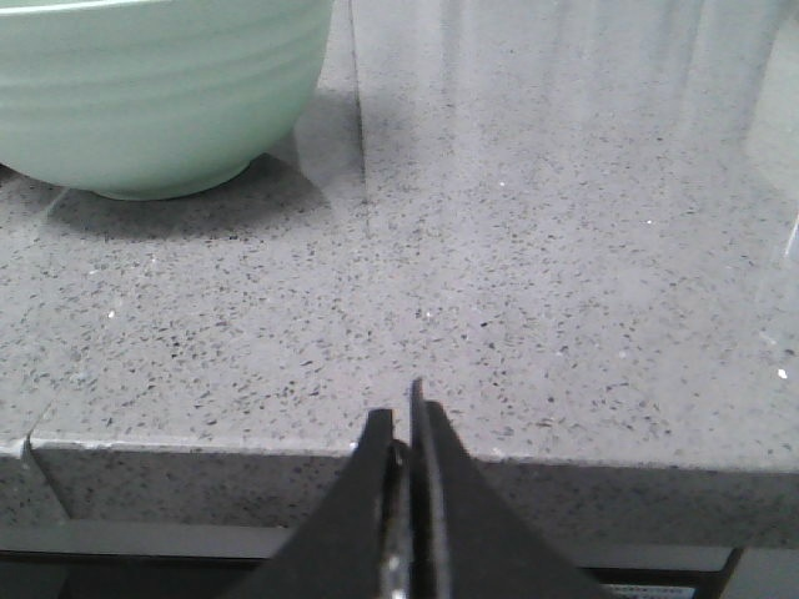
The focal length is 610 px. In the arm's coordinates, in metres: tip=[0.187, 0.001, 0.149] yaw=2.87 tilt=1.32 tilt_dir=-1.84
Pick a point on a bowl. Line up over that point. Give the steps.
Bowl: at (151, 94)
Spot straight below the gripper: (420, 581)
Error right in the image: about -0.089 m
Error up in the image: about 0.145 m
Image right, in the arm's axes = (cos(yaw), sin(yaw)) = (cos(2.87), sin(2.87)) = (-0.963, 0.268)
Image up, in the arm's axes = (-sin(yaw), cos(yaw)) = (-0.268, -0.963)
Move = error right * image right + error up * image up = -0.089 * (-0.963, 0.268) + 0.145 * (-0.268, -0.963) = (0.047, -0.163) m
Goal = tip + move = (0.187, 0.001) + (0.047, -0.163) = (0.234, -0.162) m
Length of the move = sqrt(0.047^2 + (-0.163)^2) = 0.170 m
Lined up before moving (within 0.02 m)? 0.170 >= 0.02, so no
